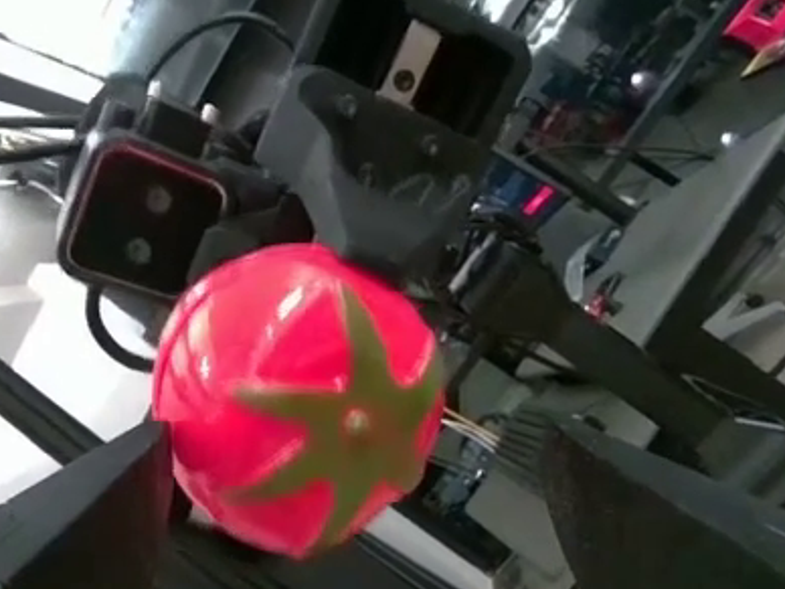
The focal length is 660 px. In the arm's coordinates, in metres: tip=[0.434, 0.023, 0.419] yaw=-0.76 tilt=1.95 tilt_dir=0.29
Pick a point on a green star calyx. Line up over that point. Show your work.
Green star calyx: at (338, 417)
Spot straight below the gripper: (369, 448)
Offset right in the image ≈ 0.000 m
Offset up in the image ≈ -0.008 m (as if seen from straight overhead; perspective puts the point's pixel above the landing spot)
Image right, in the arm's axes = (cos(yaw), sin(yaw)) = (cos(-0.76), sin(-0.76)) = (0.725, -0.689)
Image up, in the arm's axes = (-sin(yaw), cos(yaw)) = (0.689, 0.725)
Move = offset right × image right + offset up × image up = 0.000 × (0.725, -0.689) + (-0.008) × (0.689, 0.725) = (-0.006, -0.006) m
New position = tip + move = (0.434, 0.023) + (-0.006, -0.006) = (0.428, 0.017) m
Distance to move = √((-0.006)² + (-0.006)²) = 0.008 m
Lined up to begin with (within 0.02 m)? 0.008 < 0.02, so yes
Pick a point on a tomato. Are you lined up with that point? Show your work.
Tomato: at (294, 397)
Spot straight below the gripper: (369, 448)
Offset right in the image ≈ -0.002 m
Offset up in the image ≈ -0.011 m (as if seen from straight overhead; perspective puts the point's pixel above the landing spot)
Image right, in the arm's axes = (cos(yaw), sin(yaw)) = (cos(-0.76), sin(-0.76)) = (0.725, -0.689)
Image up, in the arm's axes = (-sin(yaw), cos(yaw)) = (0.689, 0.725)
Move = offset right × image right + offset up × image up = -0.002 × (0.725, -0.689) + (-0.011) × (0.689, 0.725) = (-0.009, -0.007) m
New position = tip + move = (0.434, 0.023) + (-0.009, -0.007) = (0.425, 0.016) m
Distance to move = √((-0.009)² + (-0.007)²) = 0.011 m
Lined up (within 0.02 m)? 0.011 < 0.02, so yes
